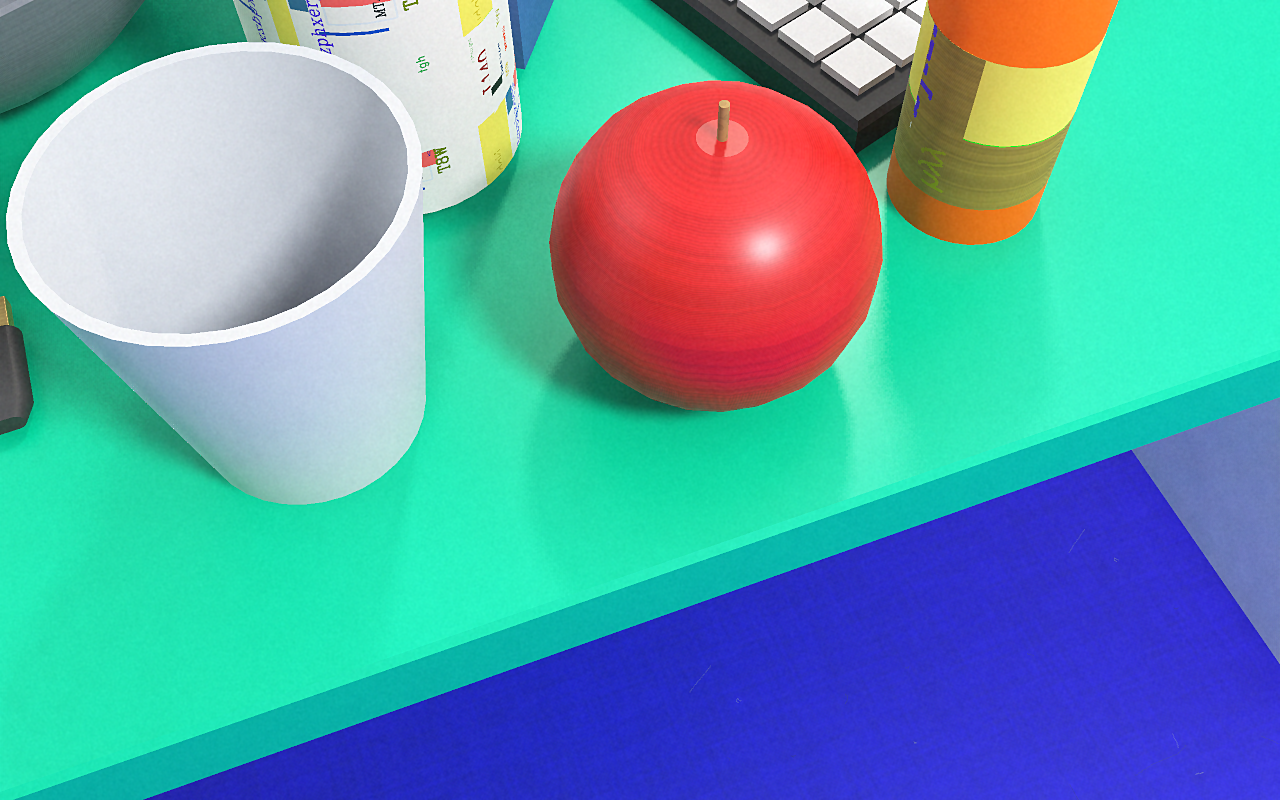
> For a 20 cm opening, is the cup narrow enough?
Yes
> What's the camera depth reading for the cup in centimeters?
31.2 cm
